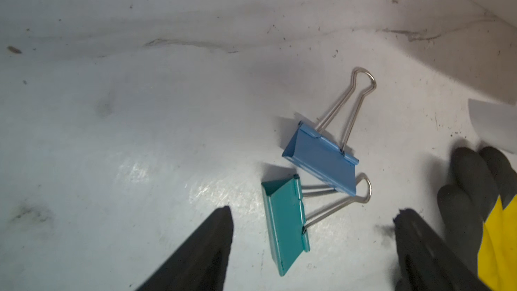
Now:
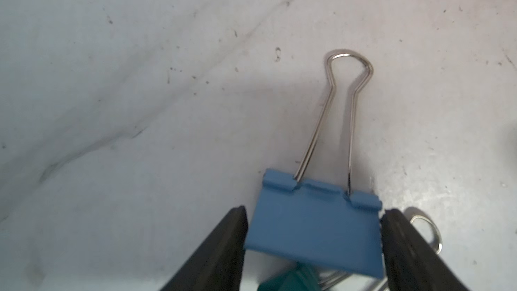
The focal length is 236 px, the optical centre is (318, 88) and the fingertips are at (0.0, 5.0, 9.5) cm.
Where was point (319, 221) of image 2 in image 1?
[326, 155]
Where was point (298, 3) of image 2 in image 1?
[357, 33]
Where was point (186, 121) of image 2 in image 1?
[267, 61]
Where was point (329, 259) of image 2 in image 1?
[327, 177]
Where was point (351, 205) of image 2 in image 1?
[343, 157]
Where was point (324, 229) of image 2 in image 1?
[327, 160]
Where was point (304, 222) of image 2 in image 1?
[318, 152]
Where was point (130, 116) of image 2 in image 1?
[233, 38]
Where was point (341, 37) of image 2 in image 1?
[370, 64]
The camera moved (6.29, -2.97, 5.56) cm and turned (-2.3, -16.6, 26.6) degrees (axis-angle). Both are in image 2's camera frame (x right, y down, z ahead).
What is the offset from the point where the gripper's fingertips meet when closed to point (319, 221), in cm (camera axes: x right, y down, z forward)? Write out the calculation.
Match in image 1: (326, 155)
Lens distortion: small
Corrected for the turn = (326, 155) rotated by (2.3, 16.6, -26.6) degrees = (424, 122)
Shift in x = 424 - 319 = 105 px
Pixels from centre = 424 - 318 = 106 px
Depth = (focal length · move right - pixels from centre · move ahead) / shift = (236 · 6.29 - 106 · 5.56) / 105 = (1484.44 - 589.36) / 105 = 895.08 / 105 = 8.5 cm
Right of the camera ≈ 0.0 cm
Down from the camera ≈ 4.5 cm
Offset = (right, down, depth) - fingertips = (0.0, 4.5, 8.5) - (0.0, 5.0, 9.5) = (0.0, -0.5, -1.0) cm
Between the fingers? yes
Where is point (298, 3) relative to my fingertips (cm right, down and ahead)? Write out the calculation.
Match in image 1: (357, 33)
Lens distortion: small
Corrected for the turn = (357, 33) rotated by (2.3, 16.6, -26.6) degrees = (396, -11)
Shift in x = 396 - 298 = 98 px
Pixels from centre = 396 - 318 = 78 px
Depth = (focal length · move right - pixels from centre · move ahead) / shift = (236 · 6.29 - 78 · 5.56) / 98 = (1484.44 - 433.68) / 98 = 1050.76 / 98 = 10.7 cm
Right of the camera ≈ -0.9 cm
Down from the camera ≈ -3.6 cm
Offset = (right, down, depth) - fingertips = (-0.9, -3.6, 10.7) - (0.0, 5.0, 9.5) = (-0.9, -8.6, 1.2) cm
Between the fingers? no
